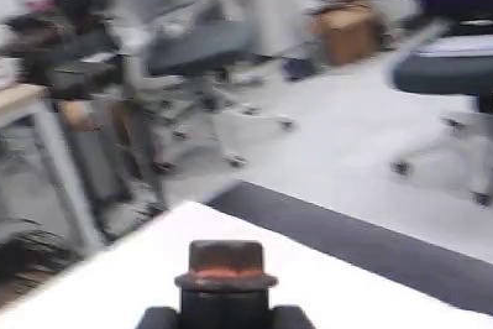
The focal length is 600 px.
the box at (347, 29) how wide about 1.0 feet
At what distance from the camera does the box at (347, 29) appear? about 10.9 feet
